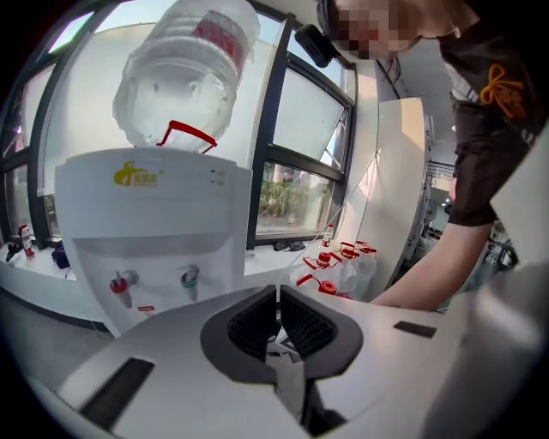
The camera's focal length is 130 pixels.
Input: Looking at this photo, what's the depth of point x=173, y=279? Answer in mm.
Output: Around 159 mm.
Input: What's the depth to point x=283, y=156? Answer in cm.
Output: Roughly 84.3 cm from the viewpoint.
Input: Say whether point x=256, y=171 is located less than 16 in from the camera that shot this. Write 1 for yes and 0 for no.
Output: 0
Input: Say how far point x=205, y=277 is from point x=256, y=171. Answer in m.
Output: About 0.685 m, straight-line.
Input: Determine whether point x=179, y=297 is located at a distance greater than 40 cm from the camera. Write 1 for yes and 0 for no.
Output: 0
